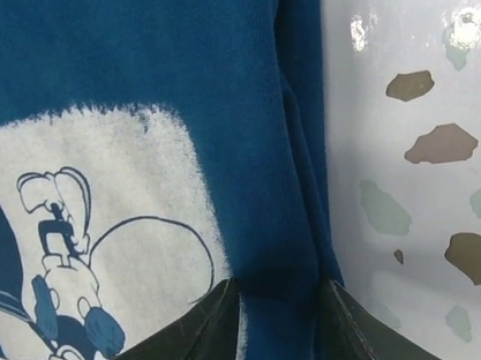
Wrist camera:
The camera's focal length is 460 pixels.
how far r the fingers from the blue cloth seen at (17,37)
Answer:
5.1 in
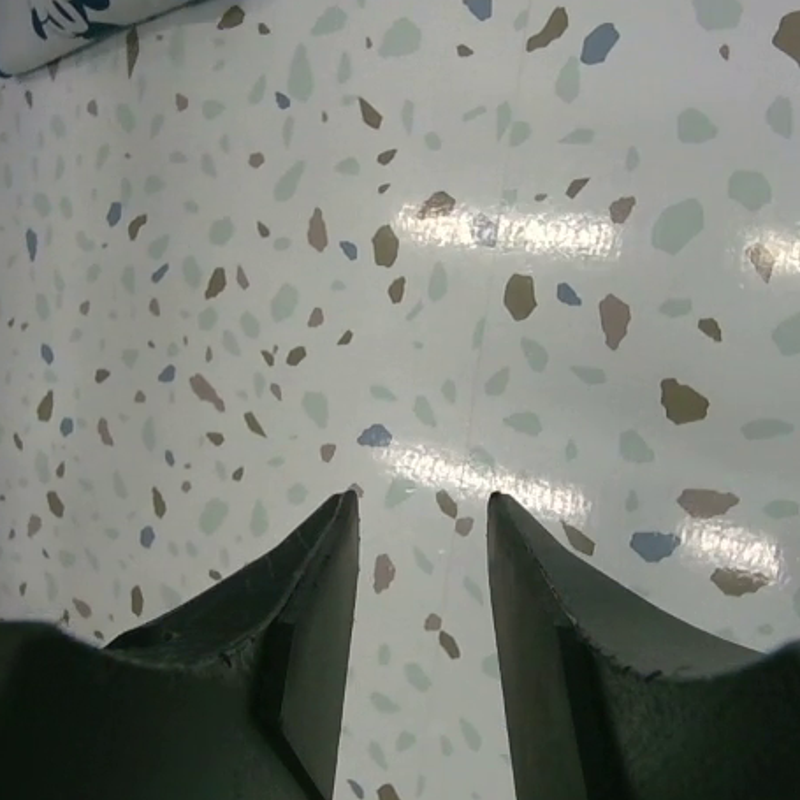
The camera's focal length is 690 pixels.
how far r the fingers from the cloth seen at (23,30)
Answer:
17.0 in
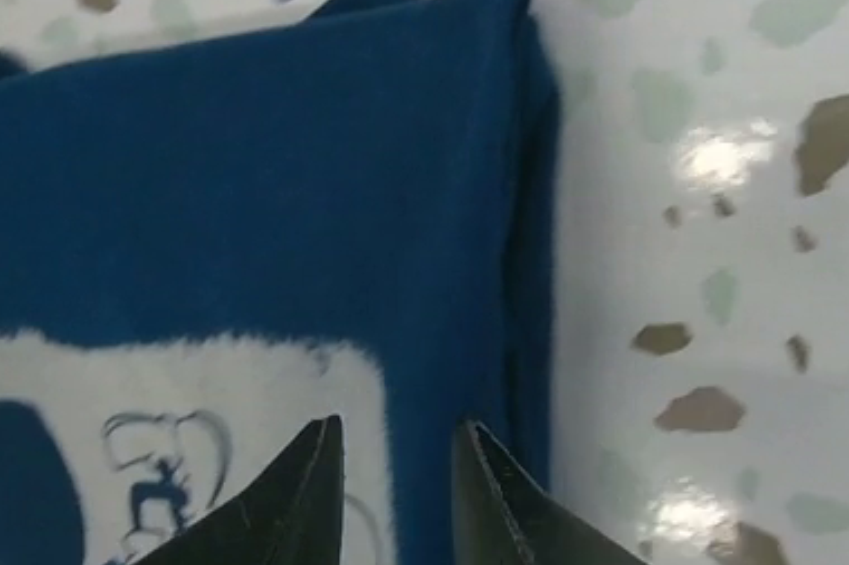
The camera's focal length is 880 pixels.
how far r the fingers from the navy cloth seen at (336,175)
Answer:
3.3 in
